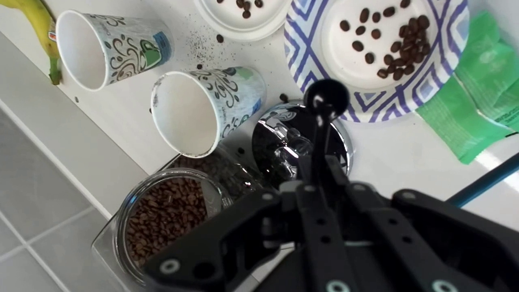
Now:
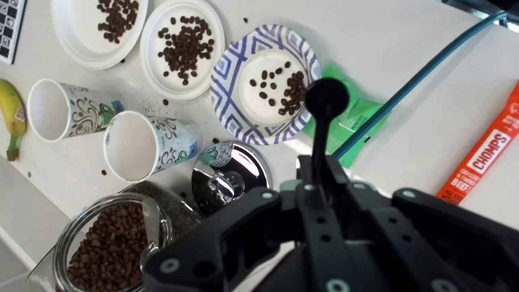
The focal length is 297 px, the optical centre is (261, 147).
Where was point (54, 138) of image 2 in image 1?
[95, 87]
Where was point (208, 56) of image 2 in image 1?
out of view
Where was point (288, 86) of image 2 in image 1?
[399, 38]
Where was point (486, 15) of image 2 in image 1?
out of view
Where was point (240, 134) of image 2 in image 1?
hidden
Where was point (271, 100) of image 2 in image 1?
[368, 55]
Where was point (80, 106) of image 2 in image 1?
[117, 48]
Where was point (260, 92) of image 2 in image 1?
[355, 41]
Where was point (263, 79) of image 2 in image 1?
[362, 22]
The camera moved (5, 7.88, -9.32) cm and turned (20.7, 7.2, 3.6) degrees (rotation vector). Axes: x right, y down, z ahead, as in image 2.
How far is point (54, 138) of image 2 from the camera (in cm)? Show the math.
Match in image 1: (95, 87)
Lens distortion: small
Without the rotation = (95, 87) rotated by (-20.7, -7.2, -3.6) degrees = (42, 208)
Shift in y = 208 - 138 = 70 px
Pixels from centre = 208 - 147 = 61 px
Depth = (focal length · move down - pixels from centre · move ahead) / shift = (297 · 7.88 - 61 · (-9.32)) / 70 = (2340.36 - (-568.52)) / 70 = 2908.88 / 70 = 41.6 cm
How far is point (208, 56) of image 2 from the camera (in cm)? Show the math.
Match in image 1: out of view, so can't triangulate
Estimated depth ≈ 43.2 cm
